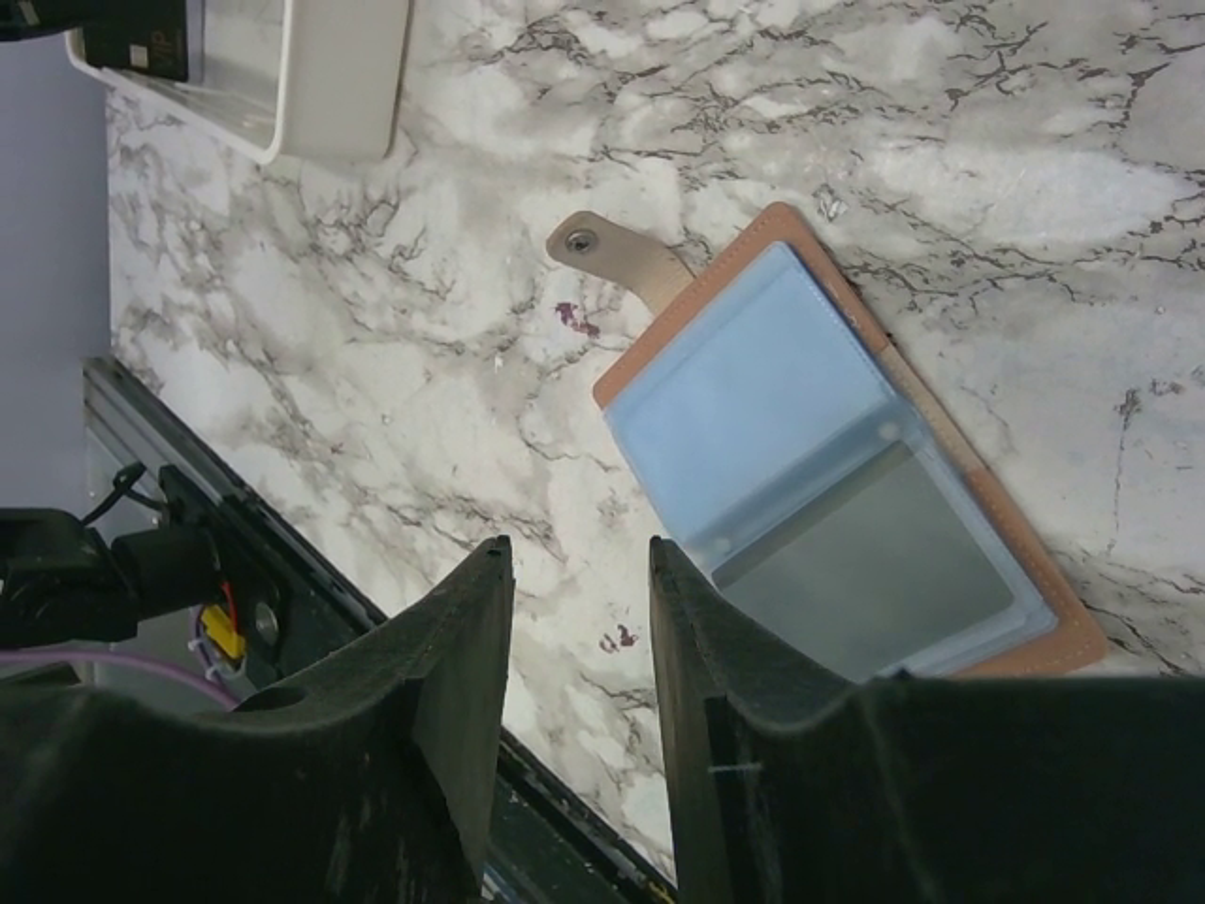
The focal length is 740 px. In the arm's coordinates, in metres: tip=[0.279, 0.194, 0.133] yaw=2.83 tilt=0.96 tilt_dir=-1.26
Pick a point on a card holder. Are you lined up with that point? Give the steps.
Card holder: at (793, 452)
Going straight down, the gripper lands at: (812, 479)
Offset right in the image ≈ -0.007 m
Offset up in the image ≈ 0.007 m
Image right, in the arm's axes = (cos(yaw), sin(yaw)) = (cos(2.83), sin(2.83)) = (-0.952, 0.307)
Image up, in the arm's axes = (-sin(yaw), cos(yaw)) = (-0.307, -0.952)
Move = offset right · image right + offset up · image up = -0.007 · (-0.952, 0.307) + 0.007 · (-0.307, -0.952) = (0.005, -0.009) m
New position = tip + move = (0.279, 0.194) + (0.005, -0.009) = (0.284, 0.185) m
Distance to move = √(0.005² + (-0.009)²) = 0.010 m
Lined up (within 0.02 m)? 0.010 < 0.02, so yes
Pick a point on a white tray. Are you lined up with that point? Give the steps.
White tray: at (304, 74)
Going straight down, the gripper lands at: (812, 479)
Offset right in the image ≈ -0.206 m
Offset up in the image ≈ 0.159 m
Image right, in the arm's axes = (cos(yaw), sin(yaw)) = (cos(2.83), sin(2.83)) = (-0.952, 0.307)
Image up, in the arm's axes = (-sin(yaw), cos(yaw)) = (-0.307, -0.952)
Move = offset right · image right + offset up · image up = -0.206 · (-0.952, 0.307) + 0.159 · (-0.307, -0.952) = (0.147, -0.215) m
New position = tip + move = (0.279, 0.194) + (0.147, -0.215) = (0.426, -0.021) m
Distance to move = √(0.147² + (-0.215)²) = 0.260 m
Lined up (within 0.02 m)? 0.260 ≥ 0.02, so no
